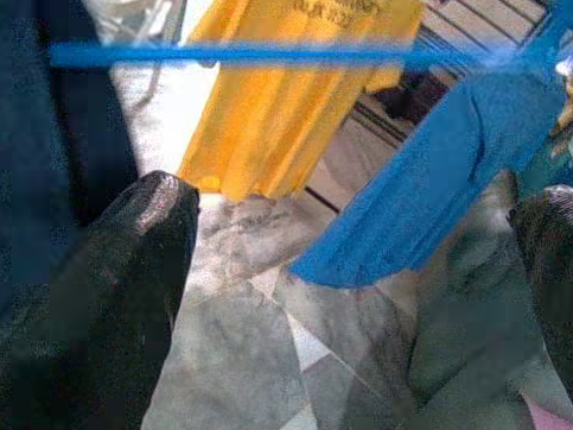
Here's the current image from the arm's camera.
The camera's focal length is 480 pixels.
<question>Tell me the distance between the point at <392, 358> and the point at <220, 235>. (in centimetres) No need to be exact.</question>
<answer>51 cm</answer>
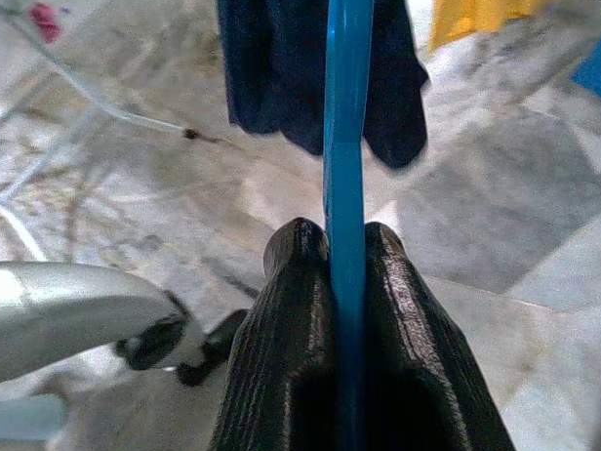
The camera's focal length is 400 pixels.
<question>Tell me the distance between the point at <262, 206> and the point at <561, 32>. (in centimetres) No need to be exact.</question>
<answer>89 cm</answer>
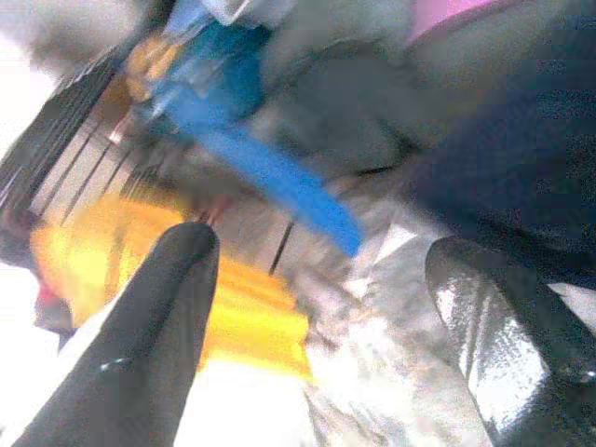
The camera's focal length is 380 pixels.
<question>Tell me the distance between the point at <142, 226> and the point at <168, 327>. (in centimetres) No need to be exact.</question>
<answer>85 cm</answer>
